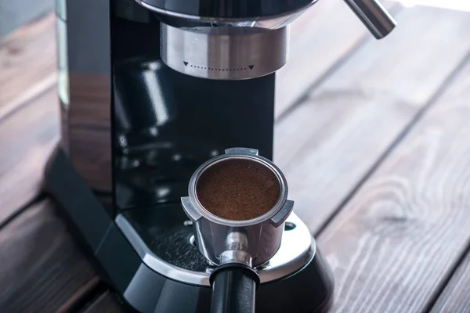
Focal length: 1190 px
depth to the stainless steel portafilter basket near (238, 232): 736 millimeters.
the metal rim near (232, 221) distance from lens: 736 millimeters.
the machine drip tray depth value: 805 millimeters.
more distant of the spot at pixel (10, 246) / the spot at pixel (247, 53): The spot at pixel (10, 246).
